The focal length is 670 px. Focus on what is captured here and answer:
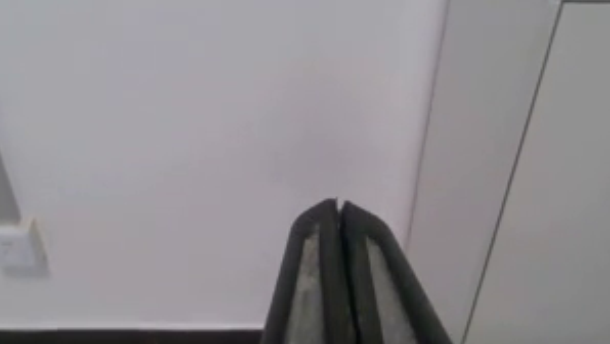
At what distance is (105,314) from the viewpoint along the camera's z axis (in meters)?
0.985

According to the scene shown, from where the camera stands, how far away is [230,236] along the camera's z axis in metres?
0.905

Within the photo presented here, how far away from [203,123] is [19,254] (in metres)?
0.323

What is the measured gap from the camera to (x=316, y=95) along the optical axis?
784 mm

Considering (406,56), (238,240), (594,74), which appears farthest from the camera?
(238,240)

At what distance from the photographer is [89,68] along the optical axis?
0.750 metres

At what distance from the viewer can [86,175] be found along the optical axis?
0.833 meters

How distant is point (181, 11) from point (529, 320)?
47.3 cm

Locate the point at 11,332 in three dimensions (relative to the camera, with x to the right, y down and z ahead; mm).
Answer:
(-454, 246, 985)

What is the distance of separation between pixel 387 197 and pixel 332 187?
75mm

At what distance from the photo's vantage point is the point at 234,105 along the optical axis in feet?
2.584

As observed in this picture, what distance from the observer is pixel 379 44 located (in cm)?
75.2

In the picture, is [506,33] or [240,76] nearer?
[506,33]

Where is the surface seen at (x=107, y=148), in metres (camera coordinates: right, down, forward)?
(-0.242, -0.028, 0.812)

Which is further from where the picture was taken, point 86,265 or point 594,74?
point 86,265

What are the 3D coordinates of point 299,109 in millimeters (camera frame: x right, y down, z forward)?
(-9, -71, 794)

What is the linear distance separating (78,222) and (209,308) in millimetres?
236

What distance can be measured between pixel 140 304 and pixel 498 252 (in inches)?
23.10

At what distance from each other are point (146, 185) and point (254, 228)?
15.5 cm

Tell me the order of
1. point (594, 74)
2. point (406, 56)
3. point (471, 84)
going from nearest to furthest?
point (594, 74) < point (471, 84) < point (406, 56)

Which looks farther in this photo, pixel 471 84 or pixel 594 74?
pixel 471 84

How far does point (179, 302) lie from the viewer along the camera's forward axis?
38.49 inches

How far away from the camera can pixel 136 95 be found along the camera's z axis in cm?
77.1
